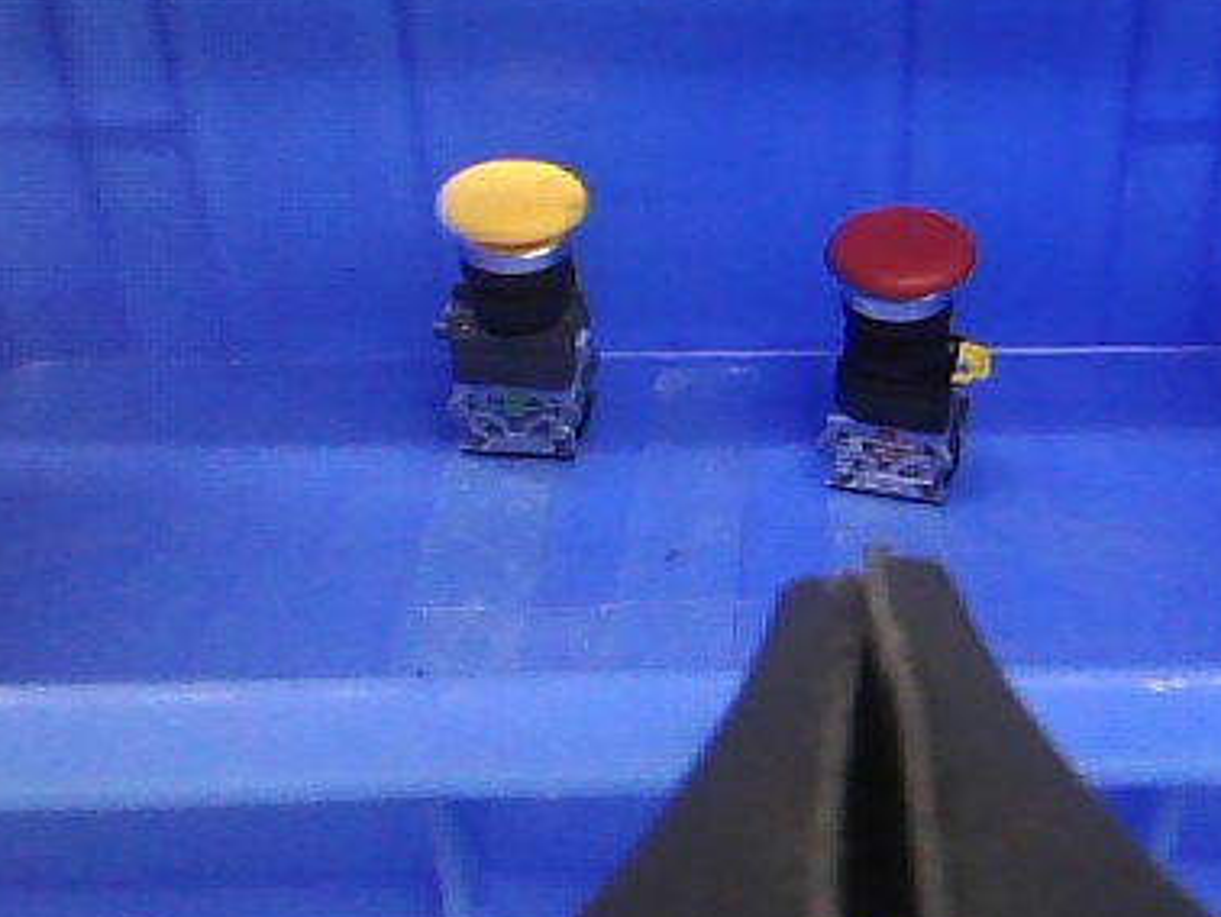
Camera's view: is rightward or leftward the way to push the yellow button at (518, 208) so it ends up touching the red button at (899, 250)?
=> rightward
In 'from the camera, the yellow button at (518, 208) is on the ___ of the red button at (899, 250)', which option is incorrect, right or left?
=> right
